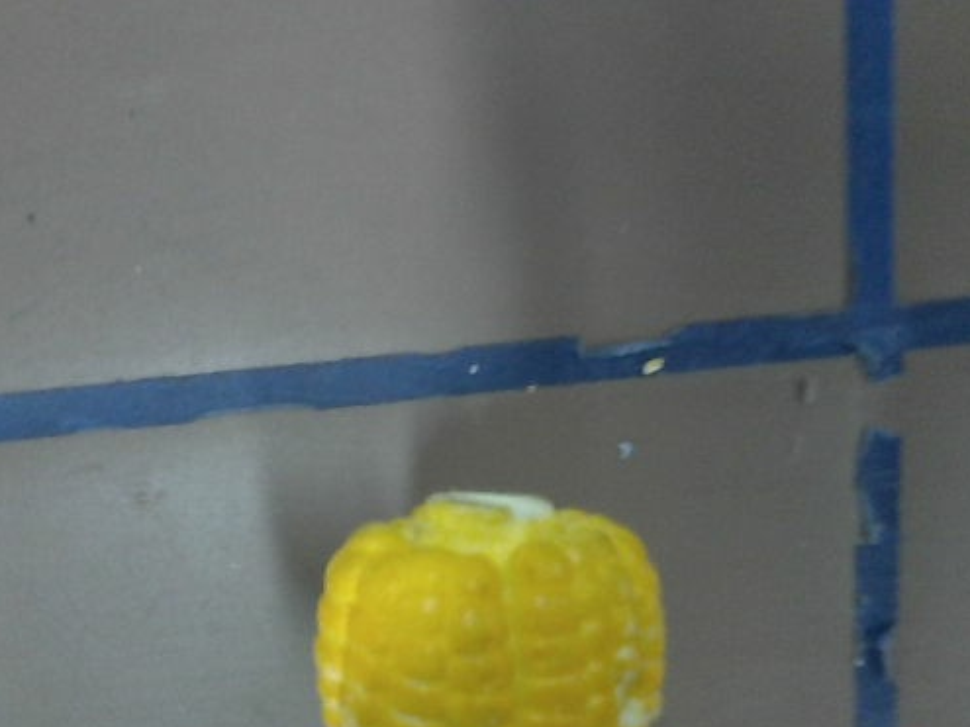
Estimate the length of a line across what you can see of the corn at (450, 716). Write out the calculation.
True size ≈ 4.6 cm
Opposite edges: (324, 716), (655, 716)
Size in pixels = 655 − 324 = 331 px
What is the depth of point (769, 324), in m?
0.190
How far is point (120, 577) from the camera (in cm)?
19.8
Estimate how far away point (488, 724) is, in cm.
11.4
